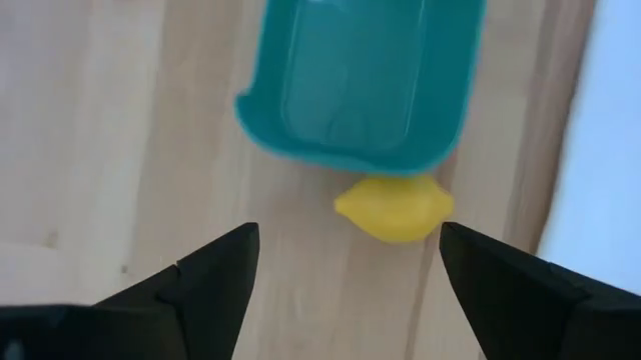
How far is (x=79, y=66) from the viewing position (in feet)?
0.666

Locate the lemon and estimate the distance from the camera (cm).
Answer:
(394, 208), 16.3 cm

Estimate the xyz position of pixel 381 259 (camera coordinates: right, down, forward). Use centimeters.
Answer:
(3.6, 4.7, 20.2)

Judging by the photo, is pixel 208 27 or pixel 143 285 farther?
pixel 208 27

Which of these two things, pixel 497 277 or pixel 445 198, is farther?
pixel 445 198

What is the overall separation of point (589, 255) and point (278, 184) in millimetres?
188

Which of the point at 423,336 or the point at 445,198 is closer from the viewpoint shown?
the point at 445,198

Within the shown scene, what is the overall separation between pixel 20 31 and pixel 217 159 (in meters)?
0.149

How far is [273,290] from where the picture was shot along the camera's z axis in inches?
8.00

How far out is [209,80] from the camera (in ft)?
0.662

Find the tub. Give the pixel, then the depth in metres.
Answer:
(362, 85), 0.198 metres

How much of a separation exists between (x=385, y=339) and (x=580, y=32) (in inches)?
8.86

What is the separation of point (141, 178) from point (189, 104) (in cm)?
5.6

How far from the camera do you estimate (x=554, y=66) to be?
7.80 inches

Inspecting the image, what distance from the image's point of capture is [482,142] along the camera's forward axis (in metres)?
0.200

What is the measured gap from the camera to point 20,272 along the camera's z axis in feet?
0.675

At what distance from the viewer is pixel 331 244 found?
20.3 cm

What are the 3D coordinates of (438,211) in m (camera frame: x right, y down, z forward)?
(0.060, 0.014, 0.168)

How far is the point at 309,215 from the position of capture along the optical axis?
7.97 inches
